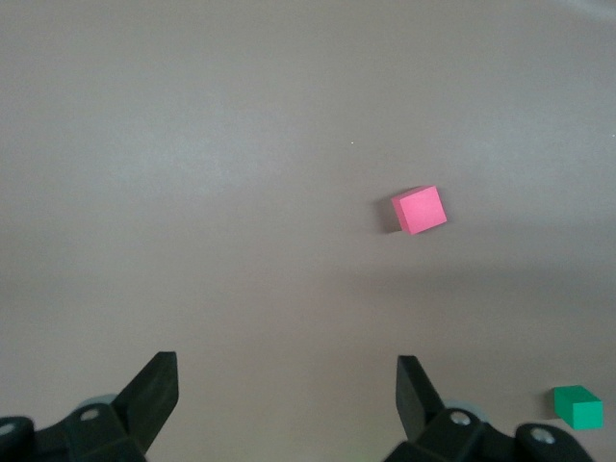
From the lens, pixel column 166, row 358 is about 14 centimetres away.
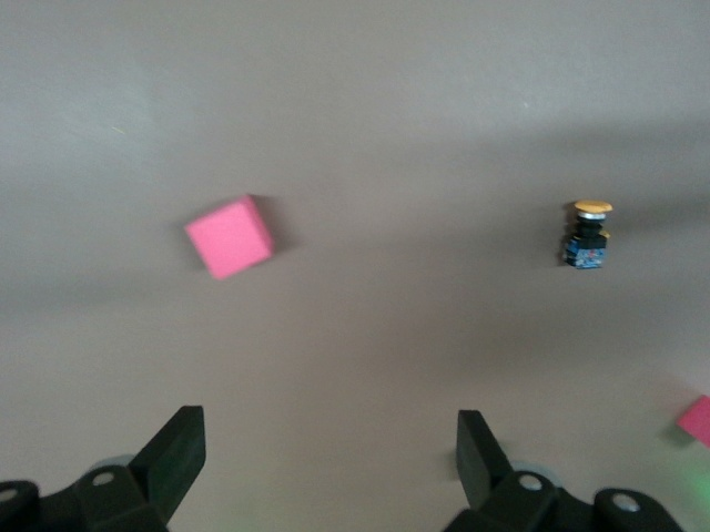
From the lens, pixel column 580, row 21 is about 45 centimetres away.
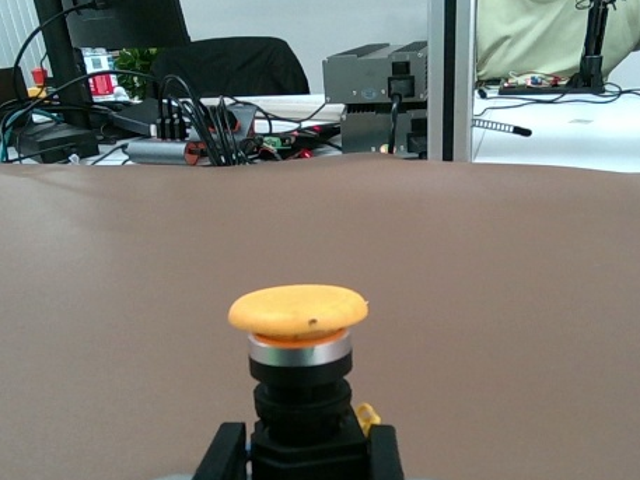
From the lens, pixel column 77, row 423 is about 23 centimetres away.
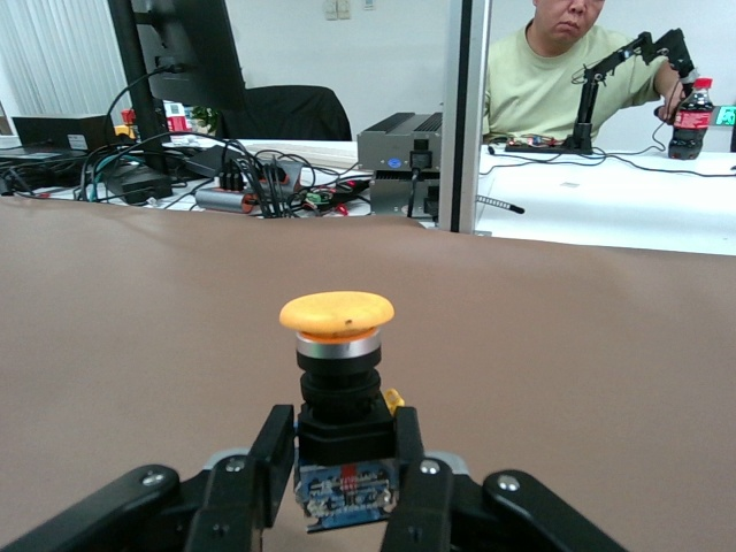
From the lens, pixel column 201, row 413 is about 29 centimetres away.
